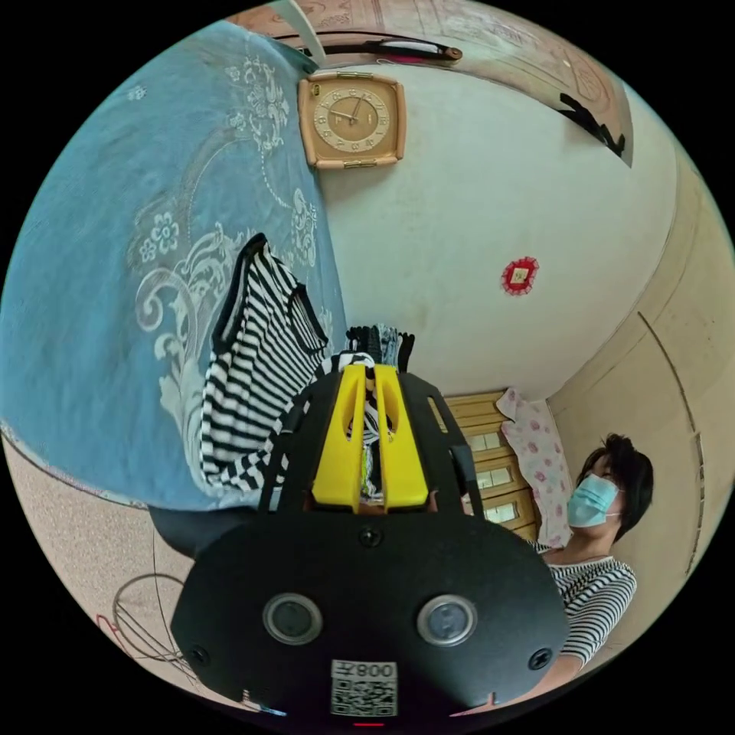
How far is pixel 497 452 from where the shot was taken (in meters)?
2.084

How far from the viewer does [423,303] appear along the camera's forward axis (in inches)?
53.41

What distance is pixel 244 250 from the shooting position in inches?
10.33

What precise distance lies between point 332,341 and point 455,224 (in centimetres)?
88.0

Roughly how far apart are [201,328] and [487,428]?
8.621ft

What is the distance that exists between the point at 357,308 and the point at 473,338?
1.016 metres

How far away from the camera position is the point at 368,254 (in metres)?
1.051

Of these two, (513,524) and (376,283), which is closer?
(376,283)

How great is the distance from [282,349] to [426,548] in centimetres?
45.4

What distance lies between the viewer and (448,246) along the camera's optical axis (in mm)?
1014

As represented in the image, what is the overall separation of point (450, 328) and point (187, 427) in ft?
5.429

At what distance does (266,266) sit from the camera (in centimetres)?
32.3

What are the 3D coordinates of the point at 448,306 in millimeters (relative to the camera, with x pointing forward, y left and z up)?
(1383, -525, 459)

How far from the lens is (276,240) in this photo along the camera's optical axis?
0.398 meters

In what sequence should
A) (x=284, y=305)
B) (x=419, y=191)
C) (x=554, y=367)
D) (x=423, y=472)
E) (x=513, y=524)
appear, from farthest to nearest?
(x=554, y=367) → (x=513, y=524) → (x=419, y=191) → (x=284, y=305) → (x=423, y=472)

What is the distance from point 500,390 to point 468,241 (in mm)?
2117

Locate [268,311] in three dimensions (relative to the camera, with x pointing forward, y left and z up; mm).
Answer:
(360, 192, 115)

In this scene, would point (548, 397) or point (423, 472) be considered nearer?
point (423, 472)

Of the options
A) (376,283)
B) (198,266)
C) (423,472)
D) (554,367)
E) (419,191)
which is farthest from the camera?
(554,367)

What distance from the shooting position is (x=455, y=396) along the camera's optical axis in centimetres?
252.1

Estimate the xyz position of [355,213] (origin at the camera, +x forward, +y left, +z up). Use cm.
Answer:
(85.9, 7.9, 76.2)

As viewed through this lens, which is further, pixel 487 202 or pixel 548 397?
pixel 548 397

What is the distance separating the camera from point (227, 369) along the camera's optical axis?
0.241 meters
